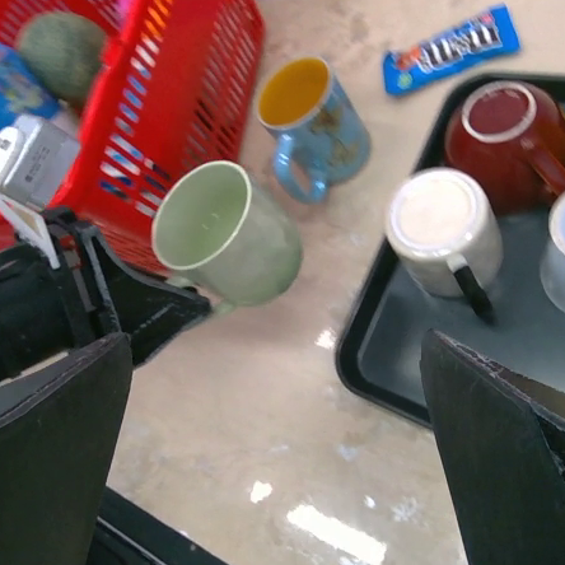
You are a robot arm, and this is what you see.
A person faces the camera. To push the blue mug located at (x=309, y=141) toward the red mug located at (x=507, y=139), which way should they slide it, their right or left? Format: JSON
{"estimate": "left"}

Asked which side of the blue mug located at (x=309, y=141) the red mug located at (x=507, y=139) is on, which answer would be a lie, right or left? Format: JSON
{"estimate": "left"}

